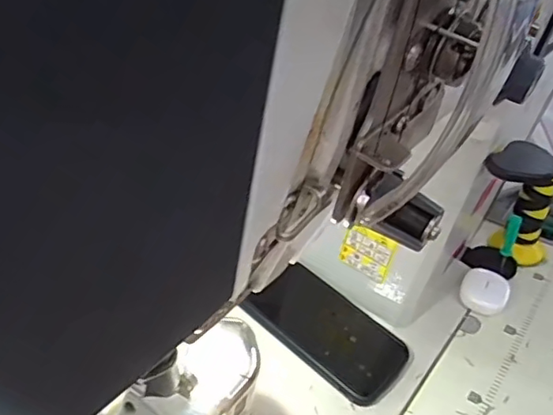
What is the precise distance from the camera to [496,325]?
0.572 meters

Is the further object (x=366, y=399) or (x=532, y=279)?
(x=532, y=279)

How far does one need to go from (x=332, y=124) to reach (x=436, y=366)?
16.21 inches

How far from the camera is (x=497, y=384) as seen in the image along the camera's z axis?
0.516 m

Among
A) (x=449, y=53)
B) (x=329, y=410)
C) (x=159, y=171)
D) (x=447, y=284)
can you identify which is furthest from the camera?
(x=447, y=284)

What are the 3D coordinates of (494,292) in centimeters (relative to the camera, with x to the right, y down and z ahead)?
(22.4, 8.8, 58.7)

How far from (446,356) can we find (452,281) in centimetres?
10.4

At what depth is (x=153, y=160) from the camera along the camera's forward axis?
12.6cm

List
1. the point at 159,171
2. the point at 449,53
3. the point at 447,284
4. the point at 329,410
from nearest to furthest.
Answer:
1. the point at 159,171
2. the point at 449,53
3. the point at 329,410
4. the point at 447,284

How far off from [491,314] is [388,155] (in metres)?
0.453

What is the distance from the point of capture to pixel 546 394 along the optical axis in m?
0.508

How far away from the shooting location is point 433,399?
49.9 centimetres

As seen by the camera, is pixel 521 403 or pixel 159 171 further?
pixel 521 403

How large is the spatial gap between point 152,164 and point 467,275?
539mm

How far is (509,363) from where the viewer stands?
0.535m

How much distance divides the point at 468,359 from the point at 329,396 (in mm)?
146

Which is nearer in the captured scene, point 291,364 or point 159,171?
point 159,171

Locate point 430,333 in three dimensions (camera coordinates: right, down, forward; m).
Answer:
(0.149, 0.122, 0.554)

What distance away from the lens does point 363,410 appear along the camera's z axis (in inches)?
18.99

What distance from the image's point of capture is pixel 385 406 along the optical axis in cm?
48.4

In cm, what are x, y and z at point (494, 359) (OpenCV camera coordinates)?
(20.6, 14.4, 54.1)

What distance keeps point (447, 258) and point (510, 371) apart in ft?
0.470

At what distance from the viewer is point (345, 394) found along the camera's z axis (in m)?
0.491
